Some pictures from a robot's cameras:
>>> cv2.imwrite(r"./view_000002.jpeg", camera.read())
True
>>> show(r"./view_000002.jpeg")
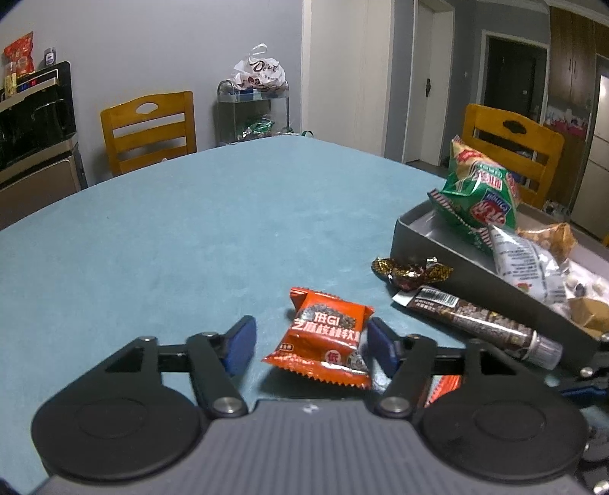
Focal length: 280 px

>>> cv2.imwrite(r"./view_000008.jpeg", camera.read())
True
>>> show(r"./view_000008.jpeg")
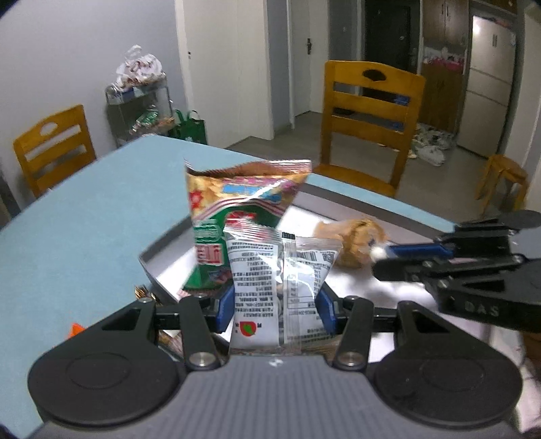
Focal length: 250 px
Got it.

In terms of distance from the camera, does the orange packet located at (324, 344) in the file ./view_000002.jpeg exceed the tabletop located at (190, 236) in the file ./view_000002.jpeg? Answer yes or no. no
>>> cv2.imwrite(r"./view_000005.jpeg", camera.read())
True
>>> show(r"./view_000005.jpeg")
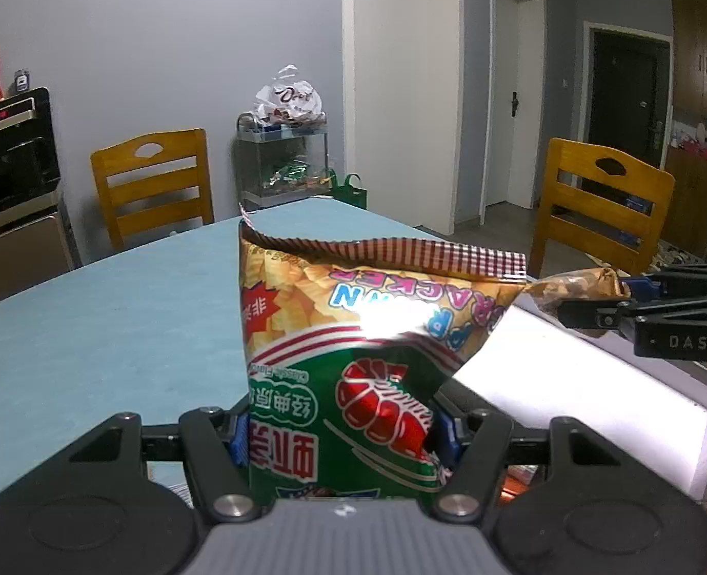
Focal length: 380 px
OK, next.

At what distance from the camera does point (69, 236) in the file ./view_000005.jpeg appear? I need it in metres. The range from the camera to point (69, 236) in the file ./view_000005.jpeg is 1.032 m.
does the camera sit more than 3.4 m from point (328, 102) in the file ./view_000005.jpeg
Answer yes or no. no
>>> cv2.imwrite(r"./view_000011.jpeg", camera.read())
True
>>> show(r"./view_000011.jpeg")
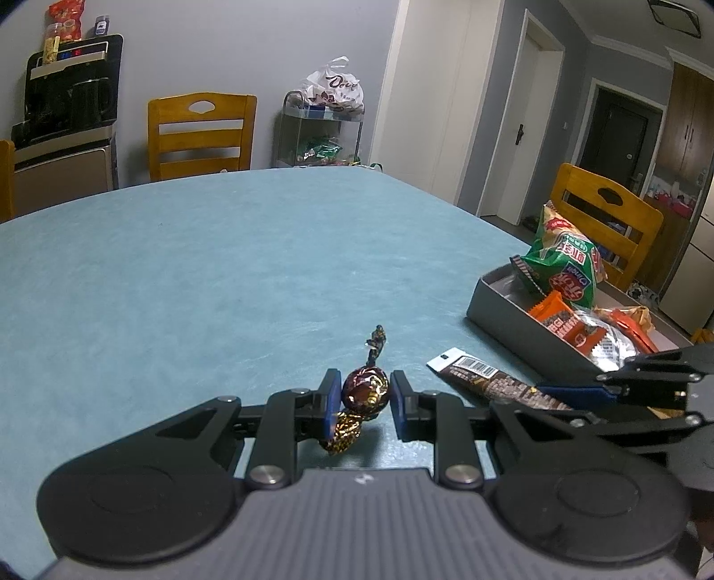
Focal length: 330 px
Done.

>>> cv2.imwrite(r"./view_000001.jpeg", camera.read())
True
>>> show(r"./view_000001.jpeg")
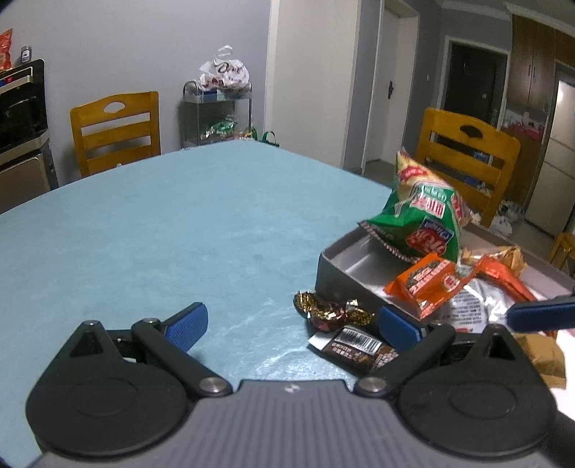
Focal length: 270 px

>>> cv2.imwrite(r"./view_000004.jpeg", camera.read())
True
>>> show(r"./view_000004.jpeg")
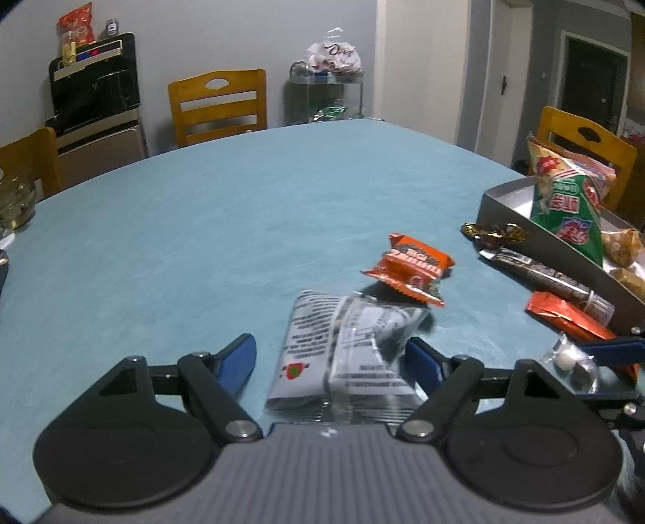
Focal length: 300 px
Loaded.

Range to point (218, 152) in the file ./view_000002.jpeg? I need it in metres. Point (218, 152) in the file ./view_000002.jpeg sits 0.540 m from the camera.
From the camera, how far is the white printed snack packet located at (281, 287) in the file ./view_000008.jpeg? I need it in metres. From where the picture was taken, the white printed snack packet located at (281, 287) in the file ./view_000008.jpeg is about 0.141 m away.
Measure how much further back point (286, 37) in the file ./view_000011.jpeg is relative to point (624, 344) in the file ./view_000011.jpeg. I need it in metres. Point (286, 37) in the file ./view_000011.jpeg is more remote from the camera than point (624, 344) in the file ./view_000011.jpeg by 0.883 m.
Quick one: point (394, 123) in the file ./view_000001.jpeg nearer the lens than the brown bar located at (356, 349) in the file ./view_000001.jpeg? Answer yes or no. no
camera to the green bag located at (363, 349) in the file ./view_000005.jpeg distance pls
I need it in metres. As far as I can tell, the green bag located at (363, 349) in the file ./view_000005.jpeg is 0.106 m from the camera.
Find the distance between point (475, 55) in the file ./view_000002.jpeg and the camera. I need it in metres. The distance between the lens and point (475, 55) in the file ./view_000002.jpeg is 2.839 m.
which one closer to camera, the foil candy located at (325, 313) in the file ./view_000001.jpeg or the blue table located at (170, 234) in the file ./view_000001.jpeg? Of the foil candy located at (325, 313) in the file ./view_000001.jpeg and the blue table located at (170, 234) in the file ./view_000001.jpeg, the lower depth value goes to the foil candy.
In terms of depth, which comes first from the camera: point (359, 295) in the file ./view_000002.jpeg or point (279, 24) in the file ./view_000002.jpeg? Of the two, point (359, 295) in the file ./view_000002.jpeg and point (279, 24) in the file ./view_000002.jpeg, the one nearest the camera is point (359, 295) in the file ./view_000002.jpeg.
